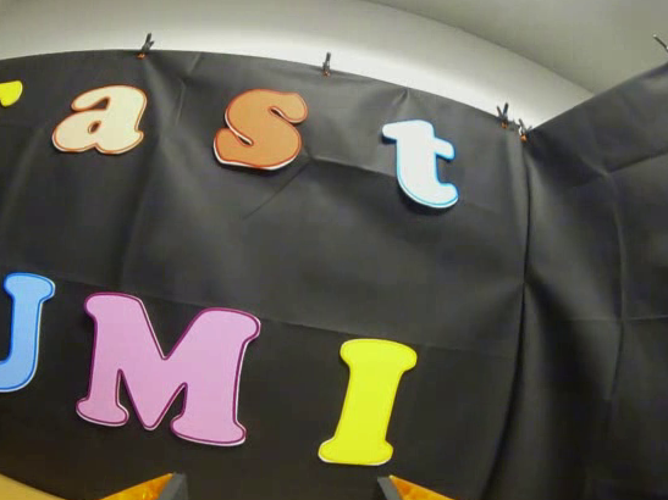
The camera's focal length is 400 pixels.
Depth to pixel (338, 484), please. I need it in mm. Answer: 650 mm
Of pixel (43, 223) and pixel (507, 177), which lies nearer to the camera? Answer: pixel (43, 223)
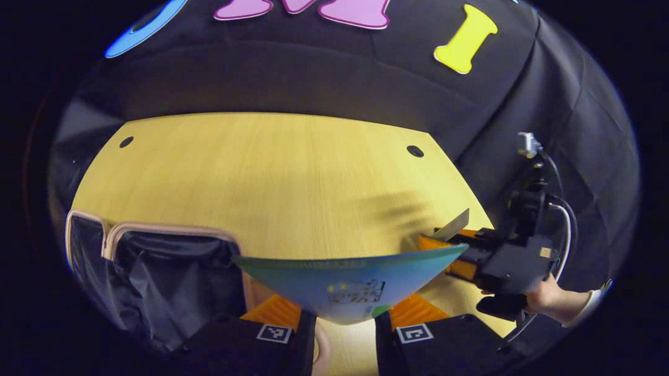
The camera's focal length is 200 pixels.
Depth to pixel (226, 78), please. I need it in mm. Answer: 350 mm
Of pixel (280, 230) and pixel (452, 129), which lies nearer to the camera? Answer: pixel (280, 230)
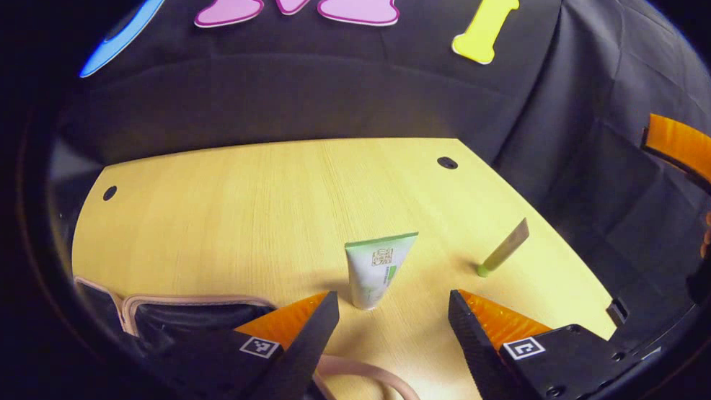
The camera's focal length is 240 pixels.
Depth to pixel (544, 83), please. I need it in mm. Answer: 457 mm
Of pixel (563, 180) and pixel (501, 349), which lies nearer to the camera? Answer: pixel (501, 349)
